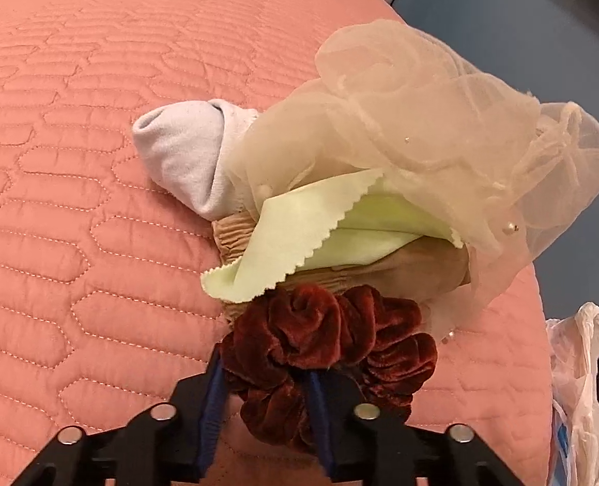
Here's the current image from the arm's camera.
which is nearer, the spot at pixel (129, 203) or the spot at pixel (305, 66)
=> The spot at pixel (129, 203).
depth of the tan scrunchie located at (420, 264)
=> ~11.5 centimeters.
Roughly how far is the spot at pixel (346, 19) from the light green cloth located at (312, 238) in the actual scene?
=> ~42.8 centimeters.
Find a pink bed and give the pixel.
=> (2, 192)
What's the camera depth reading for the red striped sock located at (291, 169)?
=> This photo doesn't show any red striped sock.
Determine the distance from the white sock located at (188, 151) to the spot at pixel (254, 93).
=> ~11.1 centimeters.
